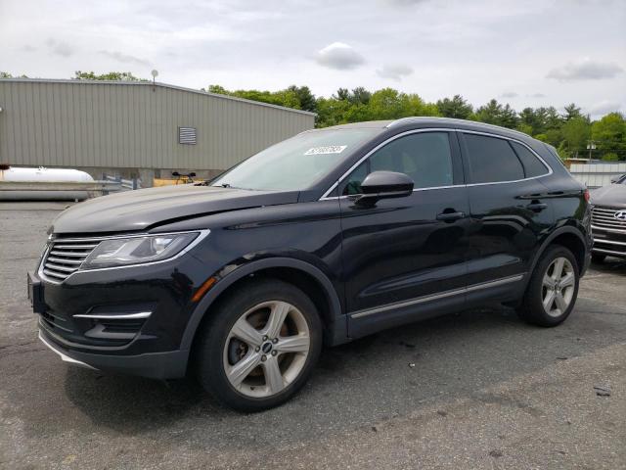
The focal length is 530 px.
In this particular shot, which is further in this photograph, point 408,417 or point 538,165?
point 538,165

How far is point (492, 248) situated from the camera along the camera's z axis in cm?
411

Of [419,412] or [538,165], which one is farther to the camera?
[538,165]

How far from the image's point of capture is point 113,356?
2676 mm

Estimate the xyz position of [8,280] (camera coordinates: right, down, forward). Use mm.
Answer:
(-3495, 522, 6047)

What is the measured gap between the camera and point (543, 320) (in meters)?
4.66

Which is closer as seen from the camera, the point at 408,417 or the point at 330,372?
the point at 408,417

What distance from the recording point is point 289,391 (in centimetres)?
313

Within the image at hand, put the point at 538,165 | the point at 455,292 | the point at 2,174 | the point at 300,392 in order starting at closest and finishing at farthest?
the point at 300,392 → the point at 455,292 → the point at 538,165 → the point at 2,174

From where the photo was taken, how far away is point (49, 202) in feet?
54.5

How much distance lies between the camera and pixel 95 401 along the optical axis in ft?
10.3

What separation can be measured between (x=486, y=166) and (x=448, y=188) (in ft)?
1.86

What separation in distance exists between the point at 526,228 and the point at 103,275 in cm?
331

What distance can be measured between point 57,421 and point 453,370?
2.54m

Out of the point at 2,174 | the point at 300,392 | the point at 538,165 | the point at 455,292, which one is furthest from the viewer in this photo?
the point at 2,174

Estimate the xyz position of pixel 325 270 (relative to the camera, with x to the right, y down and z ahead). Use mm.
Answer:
(73, 214, 3160)

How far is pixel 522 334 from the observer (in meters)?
4.57

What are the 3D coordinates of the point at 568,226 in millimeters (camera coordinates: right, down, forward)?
(2291, -74, 4723)

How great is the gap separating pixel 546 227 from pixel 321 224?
2.37 m

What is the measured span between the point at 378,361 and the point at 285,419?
1.09 meters

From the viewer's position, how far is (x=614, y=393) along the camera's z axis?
11.2 ft

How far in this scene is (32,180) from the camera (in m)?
17.7

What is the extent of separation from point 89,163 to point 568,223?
2392 cm
